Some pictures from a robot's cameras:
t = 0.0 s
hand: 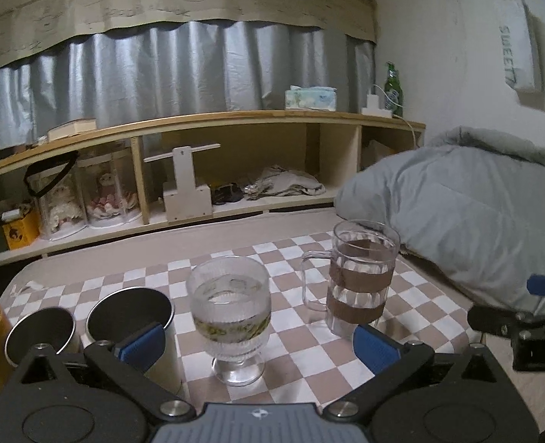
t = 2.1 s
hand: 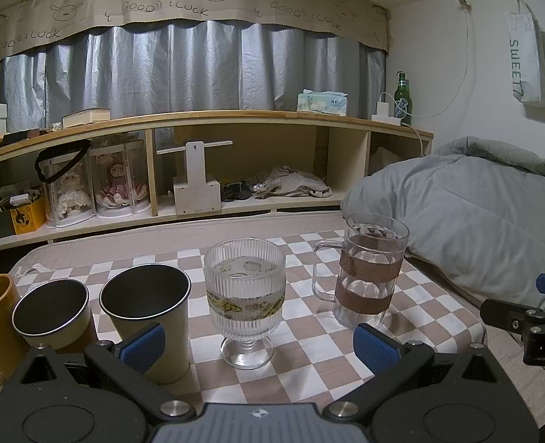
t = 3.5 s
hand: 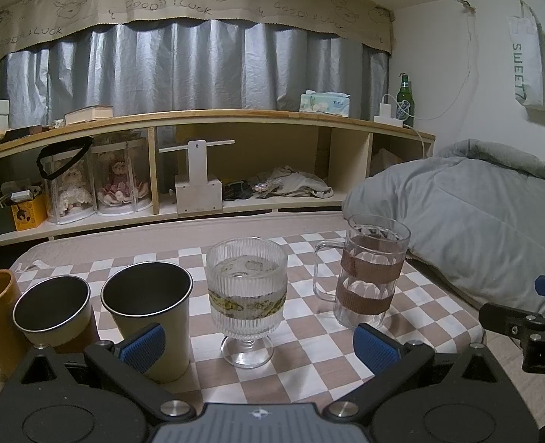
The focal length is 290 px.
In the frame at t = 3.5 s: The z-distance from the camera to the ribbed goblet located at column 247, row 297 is 22.2 centimetres.
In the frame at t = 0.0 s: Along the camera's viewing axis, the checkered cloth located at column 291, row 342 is 31.1 centimetres out.
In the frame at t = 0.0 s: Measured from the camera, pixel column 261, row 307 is 22.2 centimetres away.
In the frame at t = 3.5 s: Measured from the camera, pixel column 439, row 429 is 4.2 centimetres away.
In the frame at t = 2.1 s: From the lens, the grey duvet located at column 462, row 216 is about 53.2 centimetres away.
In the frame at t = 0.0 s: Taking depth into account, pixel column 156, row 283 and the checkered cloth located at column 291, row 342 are 23.4 centimetres apart.
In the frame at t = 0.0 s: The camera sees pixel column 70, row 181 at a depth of 69.7 centimetres.
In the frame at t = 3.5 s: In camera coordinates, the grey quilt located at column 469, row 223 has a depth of 51.6 centimetres.
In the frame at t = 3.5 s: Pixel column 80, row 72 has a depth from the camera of 76.4 centimetres.
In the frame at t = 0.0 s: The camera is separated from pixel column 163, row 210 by 80.4 centimetres.
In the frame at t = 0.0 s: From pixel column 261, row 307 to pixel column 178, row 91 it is 93.6 centimetres.
